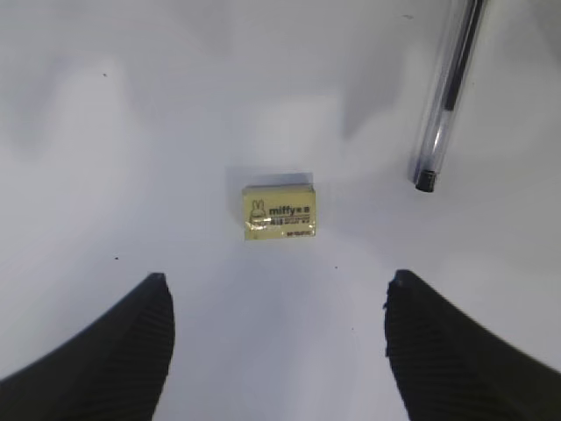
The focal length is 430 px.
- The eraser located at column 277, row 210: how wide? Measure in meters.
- 0.030 m.
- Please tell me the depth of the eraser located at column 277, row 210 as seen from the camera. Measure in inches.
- 7.2 in.
